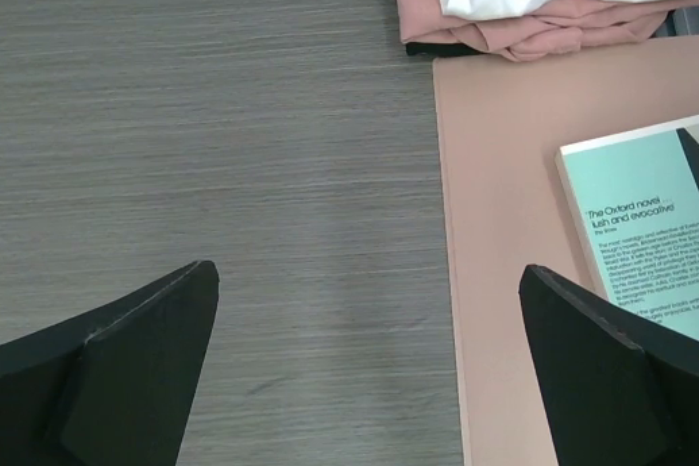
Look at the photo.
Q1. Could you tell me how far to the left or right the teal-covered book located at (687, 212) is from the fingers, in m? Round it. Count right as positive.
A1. 0.20

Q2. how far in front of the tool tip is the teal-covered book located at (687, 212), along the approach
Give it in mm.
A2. 127

